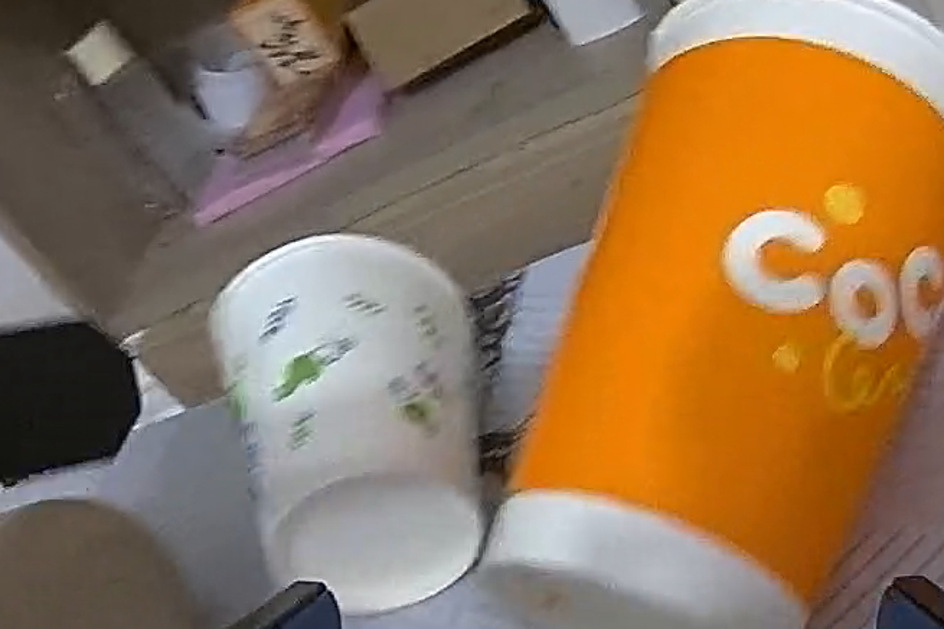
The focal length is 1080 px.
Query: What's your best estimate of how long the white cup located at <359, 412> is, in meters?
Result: About 0.10 meters
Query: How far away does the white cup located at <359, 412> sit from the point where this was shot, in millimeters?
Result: About 243 millimeters
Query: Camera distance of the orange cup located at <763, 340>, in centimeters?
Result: About 19 centimeters
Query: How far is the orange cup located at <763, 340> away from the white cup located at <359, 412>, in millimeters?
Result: About 102 millimeters
